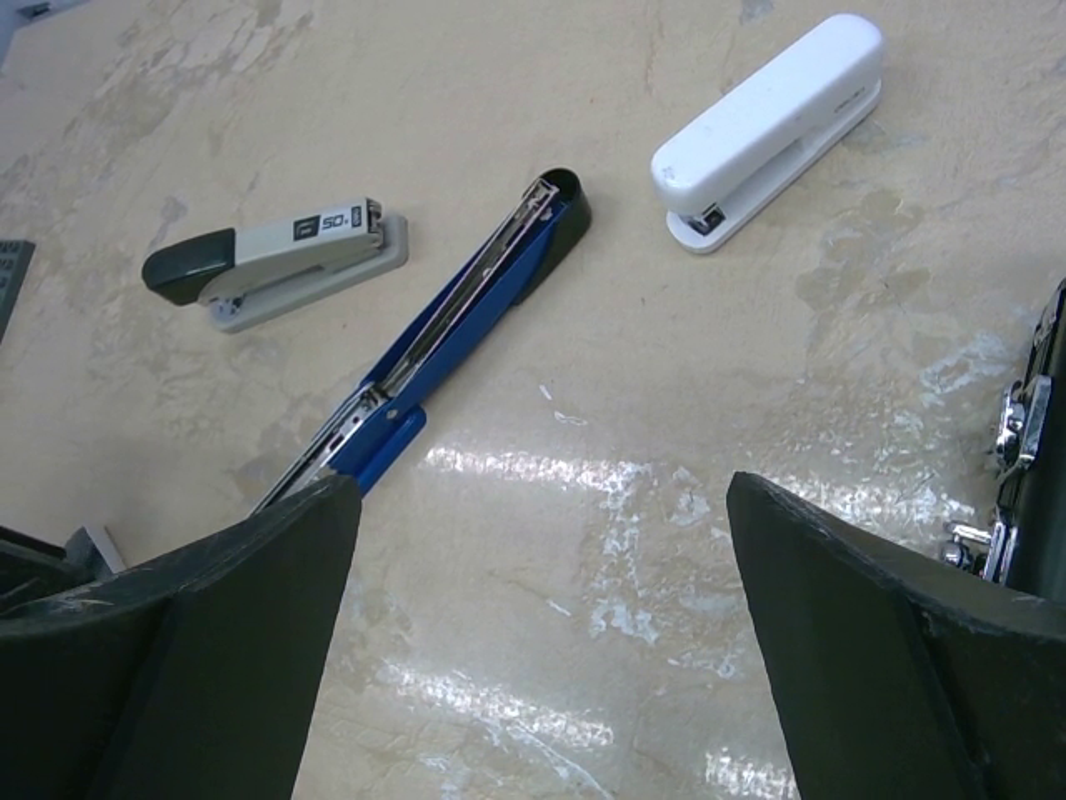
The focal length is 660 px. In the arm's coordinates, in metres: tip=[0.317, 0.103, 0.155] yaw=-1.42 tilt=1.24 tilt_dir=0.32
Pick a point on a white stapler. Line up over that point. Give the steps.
White stapler: pixel (753, 142)
Where the gripper would land: (692, 551)
Gap right in the image ≈ 0.048 m
Gap up in the image ≈ 0.148 m
Image right, in the arm's axes = (cos(yaw), sin(yaw)) = (cos(-1.42), sin(-1.42)) = (0.150, -0.989)
Image up, in the arm's axes = (-sin(yaw), cos(yaw)) = (0.989, 0.150)
Move = gap right · image right + gap up · image up = 0.048 · (0.150, -0.989) + 0.148 · (0.989, 0.150) = (0.154, -0.025) m
Goal = tip + move = (0.317, 0.103) + (0.154, -0.025) = (0.471, 0.078) m
Distance to move = √(0.154² + (-0.025)²) = 0.156 m
Lined up already (within 0.02 m)? 0.156 ≥ 0.02, so no
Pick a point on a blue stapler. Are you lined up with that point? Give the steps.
Blue stapler: pixel (375, 424)
Where the gripper would land: (692, 551)
Gap right in the image ≈ -0.145 m
Gap up in the image ≈ 0.065 m
Image right, in the arm's axes = (cos(yaw), sin(yaw)) = (cos(-1.42), sin(-1.42)) = (0.150, -0.989)
Image up, in the arm's axes = (-sin(yaw), cos(yaw)) = (0.989, 0.150)
Move = gap right · image right + gap up · image up = -0.145 · (0.150, -0.989) + 0.065 · (0.989, 0.150) = (0.043, 0.153) m
Goal = tip + move = (0.317, 0.103) + (0.043, 0.153) = (0.360, 0.256) m
Distance to move = √(0.043² + 0.153²) = 0.159 m
Lined up (within 0.02 m)? 0.159 ≥ 0.02, so no
